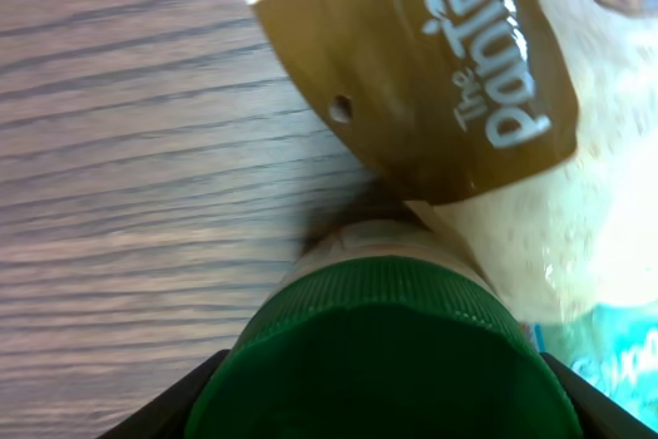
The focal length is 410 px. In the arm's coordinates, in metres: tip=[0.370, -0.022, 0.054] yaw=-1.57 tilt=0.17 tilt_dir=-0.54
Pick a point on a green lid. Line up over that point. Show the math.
Green lid: pixel (384, 361)
Spot straight below the gripper: (376, 272)
Error right in the picture ≈ -0.003 m
Error up in the picture ≈ 0.021 m, after correcting for the viewing angle (in raw pixels, the point is below the landing spot)
Picture right, in the arm's axes = (cos(yaw), sin(yaw)) = (cos(-1.57), sin(-1.57)) = (0.001, -1.000)
Picture up, in the arm's axes = (-sin(yaw), cos(yaw)) = (1.000, 0.001)
Move = error right * picture right + error up * picture up = -0.003 * (0.001, -1.000) + 0.021 * (1.000, 0.001) = (0.021, 0.003) m
Goal = tip + move = (0.370, -0.022) + (0.021, 0.003) = (0.391, -0.019) m
Distance to move = sqrt(0.021^2 + 0.003^2) = 0.021 m
Lined up before moving (within 0.02 m)? 0.021 >= 0.02, so no
